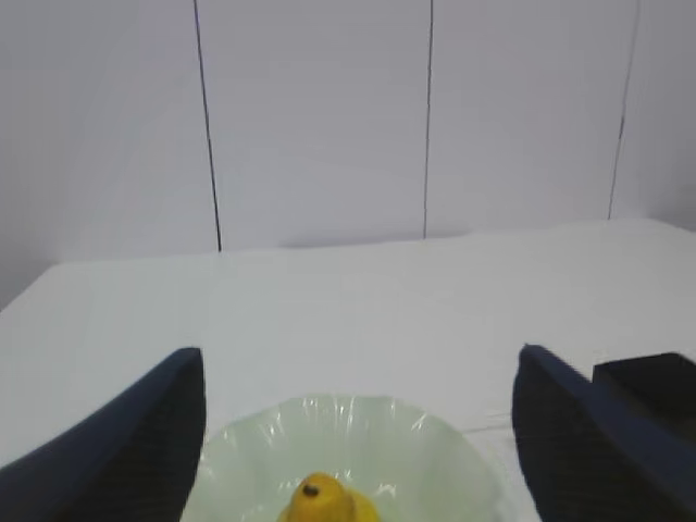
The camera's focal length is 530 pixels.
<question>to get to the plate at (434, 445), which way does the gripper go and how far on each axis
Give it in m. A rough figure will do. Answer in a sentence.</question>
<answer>It's 0.06 m right, 0.22 m down and 0.23 m forward.</answer>
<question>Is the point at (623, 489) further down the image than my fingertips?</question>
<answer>Yes.</answer>
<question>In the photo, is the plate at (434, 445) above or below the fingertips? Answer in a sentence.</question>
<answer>The plate at (434, 445) appears below the fingertips in the photo.</answer>
